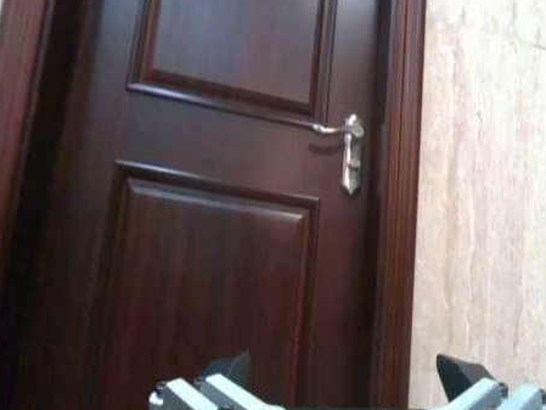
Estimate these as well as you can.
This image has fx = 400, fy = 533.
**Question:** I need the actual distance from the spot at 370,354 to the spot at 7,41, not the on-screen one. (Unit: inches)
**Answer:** Approx. 33.4 in

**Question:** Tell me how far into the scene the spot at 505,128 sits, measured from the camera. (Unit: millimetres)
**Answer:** Approx. 891 mm

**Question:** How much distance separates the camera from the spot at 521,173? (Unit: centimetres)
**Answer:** Approx. 87.6 cm

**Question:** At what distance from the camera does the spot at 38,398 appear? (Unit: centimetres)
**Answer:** Approx. 84.4 cm

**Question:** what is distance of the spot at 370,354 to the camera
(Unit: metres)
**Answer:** Approx. 0.806 m

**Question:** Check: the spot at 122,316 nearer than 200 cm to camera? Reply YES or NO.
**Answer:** YES

